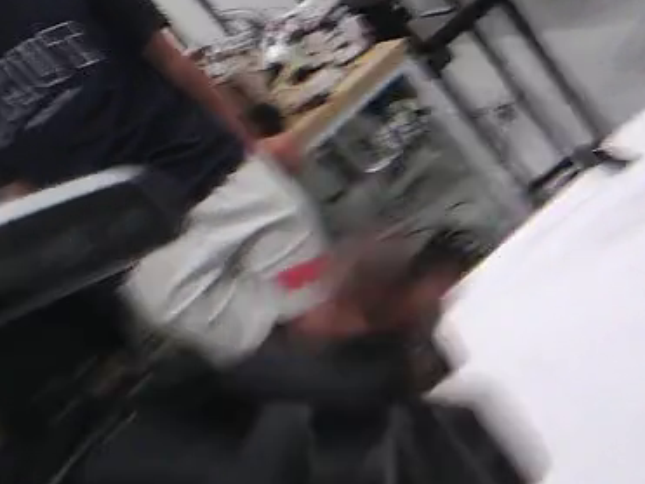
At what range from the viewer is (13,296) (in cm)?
20.5

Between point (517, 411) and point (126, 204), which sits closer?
point (126, 204)

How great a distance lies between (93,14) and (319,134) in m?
0.476

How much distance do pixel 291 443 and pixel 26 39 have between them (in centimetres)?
146.0

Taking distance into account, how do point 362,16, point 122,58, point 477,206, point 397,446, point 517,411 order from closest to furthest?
point 397,446 < point 517,411 < point 122,58 < point 362,16 < point 477,206

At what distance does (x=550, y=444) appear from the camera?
1.702 feet

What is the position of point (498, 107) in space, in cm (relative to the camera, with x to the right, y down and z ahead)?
(65.2, -50.0, 312.2)

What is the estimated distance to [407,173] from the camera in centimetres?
314.7

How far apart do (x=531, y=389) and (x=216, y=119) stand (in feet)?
3.719

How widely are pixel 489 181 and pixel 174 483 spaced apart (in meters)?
1.966

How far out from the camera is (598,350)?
561mm

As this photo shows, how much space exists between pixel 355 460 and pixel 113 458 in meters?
0.059

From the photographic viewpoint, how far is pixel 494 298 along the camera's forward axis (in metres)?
0.704

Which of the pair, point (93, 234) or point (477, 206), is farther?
point (477, 206)

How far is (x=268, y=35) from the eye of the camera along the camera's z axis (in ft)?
6.769

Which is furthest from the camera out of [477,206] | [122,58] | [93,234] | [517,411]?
[477,206]

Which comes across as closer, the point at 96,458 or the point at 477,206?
the point at 96,458

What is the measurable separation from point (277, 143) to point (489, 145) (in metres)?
0.636

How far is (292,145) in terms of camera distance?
1682 mm

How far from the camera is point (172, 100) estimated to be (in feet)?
5.053

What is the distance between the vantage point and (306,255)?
1.540 m

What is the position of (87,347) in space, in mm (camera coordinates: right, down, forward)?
(-60, 27, 222)

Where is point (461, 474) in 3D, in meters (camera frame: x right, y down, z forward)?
(0.016, 0.026, 0.095)
